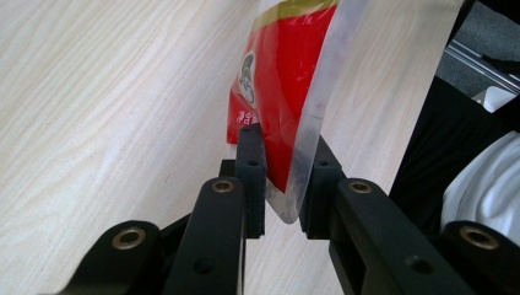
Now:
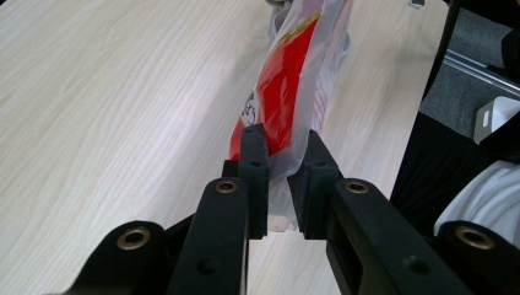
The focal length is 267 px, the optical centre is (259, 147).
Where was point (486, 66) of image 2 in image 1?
[480, 56]
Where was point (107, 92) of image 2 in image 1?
out of view
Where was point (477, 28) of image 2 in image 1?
[475, 17]
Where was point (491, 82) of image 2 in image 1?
[483, 73]
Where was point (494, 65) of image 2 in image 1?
[488, 56]
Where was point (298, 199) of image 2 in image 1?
on the gripper
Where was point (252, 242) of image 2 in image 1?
hidden
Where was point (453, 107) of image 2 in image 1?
hidden
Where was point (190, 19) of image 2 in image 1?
out of view
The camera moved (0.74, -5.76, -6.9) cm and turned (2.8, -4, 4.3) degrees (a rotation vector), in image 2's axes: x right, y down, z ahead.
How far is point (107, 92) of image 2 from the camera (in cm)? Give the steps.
Match in image 1: out of view, so can't triangulate
Depth: about 34.6 cm
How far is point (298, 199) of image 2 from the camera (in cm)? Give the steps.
Match in image 1: it moves with the camera, so can't triangulate
Depth: about 9.3 cm
